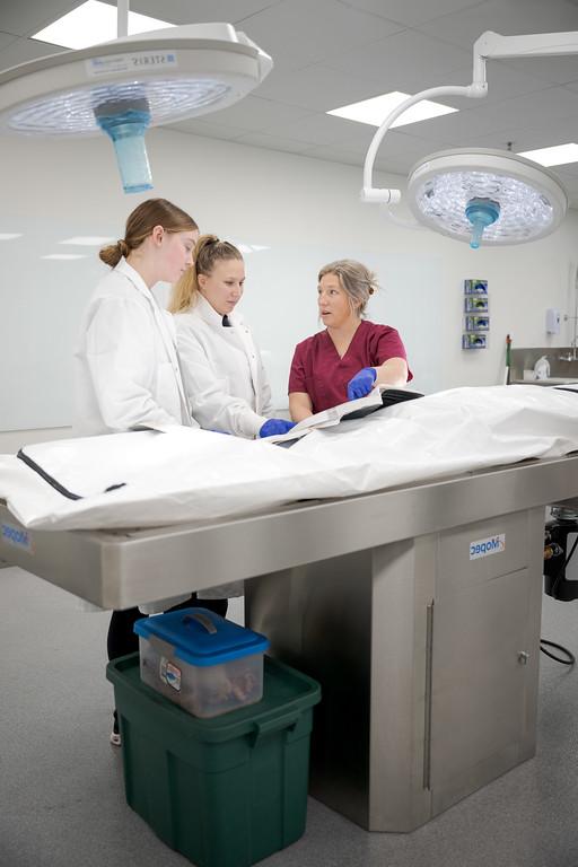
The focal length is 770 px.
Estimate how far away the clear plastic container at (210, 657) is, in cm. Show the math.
Opposite edges: (139, 663), (264, 663)
True size ≈ 26.2 cm
Size in the image = 264 - 139 = 125 px
Distance from the camera = focal length * true size / size in the image = 770 * 26.2 / 125 = 161.4 cm
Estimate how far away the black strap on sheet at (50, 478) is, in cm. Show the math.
Opposite edges: (17, 452), (77, 500)
True size ≈ 13.2 cm
Size in the image = sqrt((77 - 17)^2 + (500 - 452)^2) = 77 px
Distance from the camera = focal length * true size / size in the image = 770 * 13.2 / 77 = 132.0 cm
